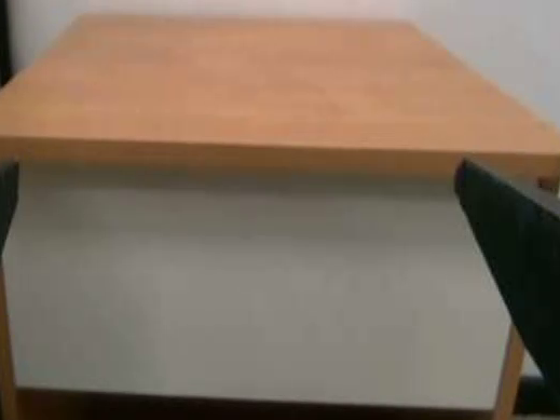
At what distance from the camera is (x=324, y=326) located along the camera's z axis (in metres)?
0.390

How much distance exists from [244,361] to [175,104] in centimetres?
14.7

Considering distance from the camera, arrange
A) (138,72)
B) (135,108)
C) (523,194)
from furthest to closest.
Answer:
(138,72), (135,108), (523,194)

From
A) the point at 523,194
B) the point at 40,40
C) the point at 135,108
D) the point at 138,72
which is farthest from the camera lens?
the point at 40,40

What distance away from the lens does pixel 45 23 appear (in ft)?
1.990

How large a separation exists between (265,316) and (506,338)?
170 mm

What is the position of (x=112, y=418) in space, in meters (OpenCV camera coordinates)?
(-0.212, 0.198, 0.661)

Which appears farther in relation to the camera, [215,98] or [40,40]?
[40,40]

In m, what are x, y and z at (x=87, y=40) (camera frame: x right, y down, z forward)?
(-0.192, -0.128, 0.503)

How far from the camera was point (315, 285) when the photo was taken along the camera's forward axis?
0.378 m

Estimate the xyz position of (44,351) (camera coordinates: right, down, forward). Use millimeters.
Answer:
(-173, 79, 374)

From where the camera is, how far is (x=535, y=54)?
2.250 feet

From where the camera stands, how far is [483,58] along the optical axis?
68.0 centimetres

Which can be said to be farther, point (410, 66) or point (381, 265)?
point (410, 66)

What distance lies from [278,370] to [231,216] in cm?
10.0

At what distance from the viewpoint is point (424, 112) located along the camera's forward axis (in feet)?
1.258

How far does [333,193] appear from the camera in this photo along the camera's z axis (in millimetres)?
355

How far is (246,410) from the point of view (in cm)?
70.0

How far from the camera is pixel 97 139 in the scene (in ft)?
1.017

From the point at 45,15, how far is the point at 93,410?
1.232 feet

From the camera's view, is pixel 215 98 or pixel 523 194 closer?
pixel 523 194

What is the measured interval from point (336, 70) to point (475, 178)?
0.338 meters

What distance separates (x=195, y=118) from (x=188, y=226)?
0.177ft
